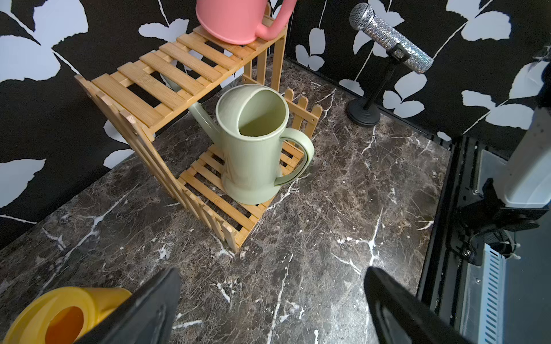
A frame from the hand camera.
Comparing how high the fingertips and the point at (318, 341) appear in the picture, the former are higher.
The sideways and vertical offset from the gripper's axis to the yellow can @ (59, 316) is 10.6 inches to the left and 7.2 inches down.
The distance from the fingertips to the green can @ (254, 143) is 7.9 inches.
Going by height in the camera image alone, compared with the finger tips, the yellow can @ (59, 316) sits lower.
